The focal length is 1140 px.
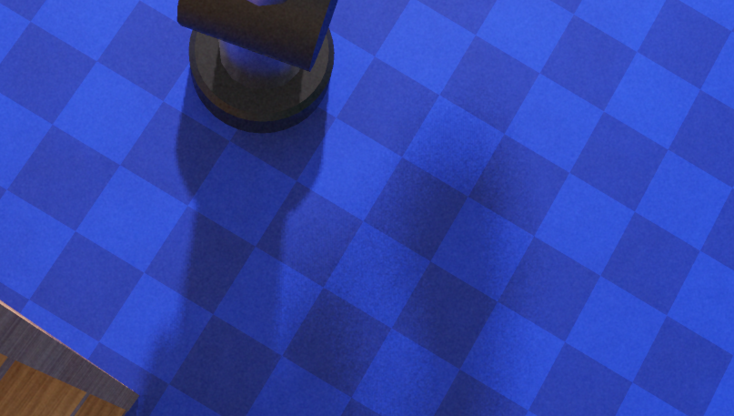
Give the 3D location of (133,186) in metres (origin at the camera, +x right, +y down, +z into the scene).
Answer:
(-0.152, -0.014, 0.742)

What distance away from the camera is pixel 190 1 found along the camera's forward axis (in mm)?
613

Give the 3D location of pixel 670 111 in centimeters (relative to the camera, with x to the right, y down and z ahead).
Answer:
(21.1, -6.7, 79.4)

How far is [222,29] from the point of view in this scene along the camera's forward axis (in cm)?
62.4

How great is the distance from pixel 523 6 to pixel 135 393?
371 mm

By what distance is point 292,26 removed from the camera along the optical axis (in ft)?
2.003

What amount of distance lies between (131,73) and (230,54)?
0.103 meters

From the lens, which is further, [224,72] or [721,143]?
[721,143]

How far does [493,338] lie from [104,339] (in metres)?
0.249

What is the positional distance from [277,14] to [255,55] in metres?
0.065

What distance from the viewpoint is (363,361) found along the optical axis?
73.4cm

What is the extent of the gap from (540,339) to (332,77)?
223 mm

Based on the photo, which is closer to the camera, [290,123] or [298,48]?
[298,48]

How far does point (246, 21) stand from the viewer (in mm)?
614

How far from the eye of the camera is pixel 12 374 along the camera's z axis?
521mm

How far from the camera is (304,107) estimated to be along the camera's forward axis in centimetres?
73.3

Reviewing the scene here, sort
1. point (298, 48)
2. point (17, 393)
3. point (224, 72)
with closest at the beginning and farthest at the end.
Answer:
point (17, 393)
point (298, 48)
point (224, 72)

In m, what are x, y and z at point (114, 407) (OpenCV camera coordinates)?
(-0.155, 0.122, 0.700)

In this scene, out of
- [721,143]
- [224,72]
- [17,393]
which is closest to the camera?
[17,393]

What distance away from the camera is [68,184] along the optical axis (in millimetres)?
738

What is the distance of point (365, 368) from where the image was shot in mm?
733

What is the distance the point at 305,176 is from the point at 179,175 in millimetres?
82
